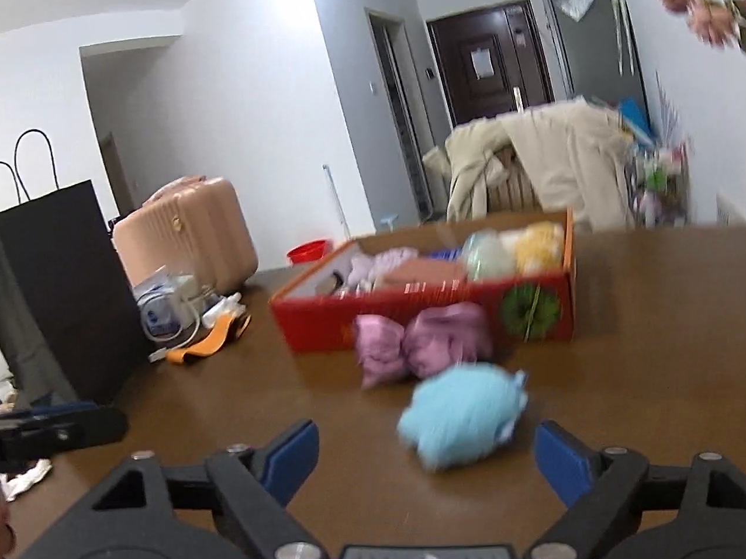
Operator: Trimming one side off the image so that the part of the orange-rimmed cardboard box at [532, 308] is cut out, which side goes, the right or left?
Robot: right
Operator: Where would you grab the orange-rimmed cardboard box at [532, 308], its left or right side, to pull it out toward the nearest side edge of the image?
Robot: right
